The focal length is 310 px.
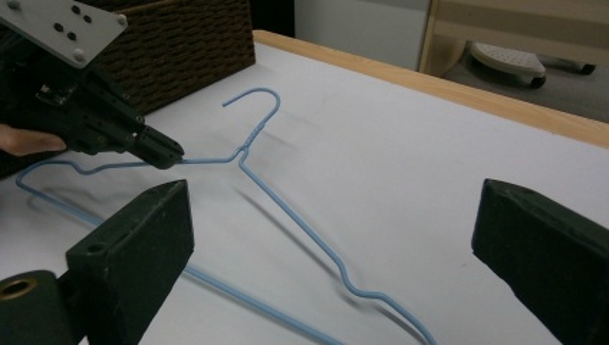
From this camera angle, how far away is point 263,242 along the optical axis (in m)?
0.256

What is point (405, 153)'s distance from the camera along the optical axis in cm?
33.0

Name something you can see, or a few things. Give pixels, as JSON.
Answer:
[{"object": "hanger", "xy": [302, 222]}]

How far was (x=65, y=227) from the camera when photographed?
278 millimetres

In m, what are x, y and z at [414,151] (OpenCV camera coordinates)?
(0.117, -0.022, 0.331)

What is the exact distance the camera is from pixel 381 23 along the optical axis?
1.441m

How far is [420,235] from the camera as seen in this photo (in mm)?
253

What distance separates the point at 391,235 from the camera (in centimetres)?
25.5

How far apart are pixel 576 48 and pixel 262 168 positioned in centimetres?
129.8

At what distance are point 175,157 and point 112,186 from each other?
93mm

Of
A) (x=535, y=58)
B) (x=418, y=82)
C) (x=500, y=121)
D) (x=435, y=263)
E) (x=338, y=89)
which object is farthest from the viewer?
(x=535, y=58)

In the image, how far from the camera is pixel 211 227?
270 millimetres

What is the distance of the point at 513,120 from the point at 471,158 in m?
0.128

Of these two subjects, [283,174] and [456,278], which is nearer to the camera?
[456,278]

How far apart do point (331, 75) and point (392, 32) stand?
114.0 cm

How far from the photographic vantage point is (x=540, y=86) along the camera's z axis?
155.7 cm

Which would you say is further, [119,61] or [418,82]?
[418,82]

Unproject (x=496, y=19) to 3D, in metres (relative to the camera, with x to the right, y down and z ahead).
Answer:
(0.733, -0.582, 1.180)
